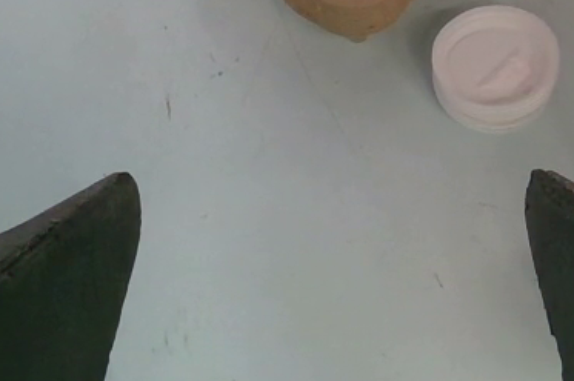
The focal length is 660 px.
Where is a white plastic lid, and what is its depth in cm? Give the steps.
Position in the image: (496, 56)
Edge pixels: (496, 6), (496, 131)
Apparent size = 131 - 6 = 125 px
True size ~ 9.8 cm
Depth = focal length * true size / apparent size = 660 * 9.8 / 125 = 51.7 cm
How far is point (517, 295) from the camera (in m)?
0.449
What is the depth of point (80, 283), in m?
0.115
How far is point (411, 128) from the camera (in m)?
0.515
